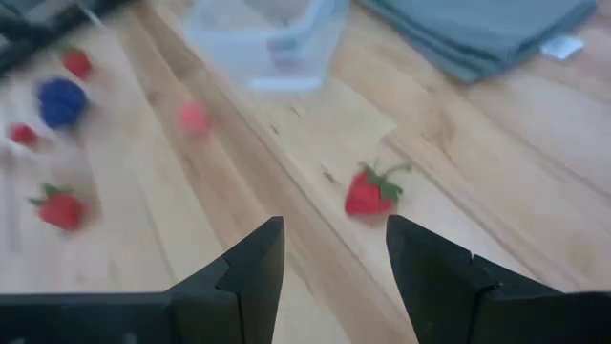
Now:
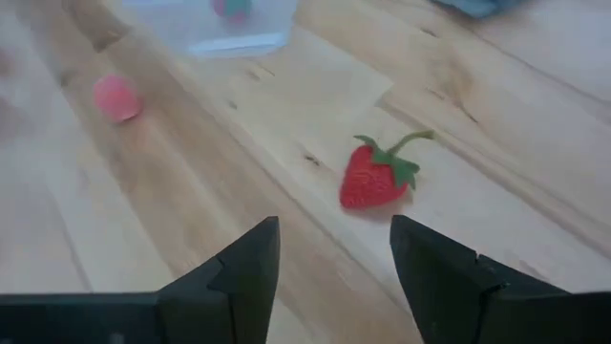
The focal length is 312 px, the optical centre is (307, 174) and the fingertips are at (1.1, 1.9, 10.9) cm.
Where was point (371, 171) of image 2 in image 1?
[367, 189]
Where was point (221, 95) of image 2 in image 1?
[267, 122]
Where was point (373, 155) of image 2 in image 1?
[368, 178]
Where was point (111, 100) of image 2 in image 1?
[189, 120]
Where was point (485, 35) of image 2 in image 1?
[470, 97]
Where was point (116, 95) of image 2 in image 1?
[194, 116]
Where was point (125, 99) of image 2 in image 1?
[199, 120]
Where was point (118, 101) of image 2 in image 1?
[194, 121]
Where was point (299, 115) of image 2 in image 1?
[323, 143]
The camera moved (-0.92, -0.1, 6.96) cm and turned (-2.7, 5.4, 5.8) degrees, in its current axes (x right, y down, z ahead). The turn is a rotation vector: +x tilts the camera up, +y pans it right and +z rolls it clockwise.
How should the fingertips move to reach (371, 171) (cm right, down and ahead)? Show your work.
Match in image 1: (367, 189)
Lens distortion: small
With the camera's turn undone = (367, 189) rotated by (2.7, -5.4, -5.8) degrees = (337, 170)
Shift in x = 337 − 371 = -34 px
Pixels from centre = 337 − 307 = 30 px
Depth = (focal length × move right − pixels from centre × move ahead) / shift = (312 × (-0.92) − 30 × 6.96) / (-34) = (-287.04 − 208.8) / (-34) = -495.84 / (-34) = 14.6 cm
Right of the camera = (x − centre x) × depth / focal length = (371 − 307) × 14.6 / 312 = 3.0 cm
Down from the camera = (y − centre y) × depth / focal length = (171 − 174) × 14.6 / 312 = -0.1 cm
Offset = (right, down, depth) − fingertips = (3.0, -0.1, 14.6) − (1.1, 1.9, 10.9) = (1.9, -2.0, 3.7) cm
Between the fingers? no
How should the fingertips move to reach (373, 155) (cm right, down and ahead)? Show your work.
Match in image 1: (368, 178)
Lens distortion: small
With the camera's turn undone = (368, 178) rotated by (2.7, -5.4, -5.8) degrees = (337, 159)
Shift in x = 337 − 373 = -36 px
Pixels from centre = 337 − 307 = 30 px
Depth = (focal length × move right − pixels from centre × move ahead) / shift = (312 × (-0.92) − 30 × 6.96) / (-36) = (-287.04 − 208.8) / (-36) = -495.84 / (-36) = 13.8 cm
Right of the camera = (x − centre x) × depth / focal length = (373 − 307) × 13.8 / 312 = 2.9 cm
Down from the camera = (y − centre y) × depth / focal length = (155 − 174) × 13.8 / 312 = -0.8 cm
Offset = (right, down, depth) − fingertips = (2.9, -0.8, 13.8) − (1.1, 1.9, 10.9) = (1.8, -2.7, 2.9) cm
Between the fingers? no
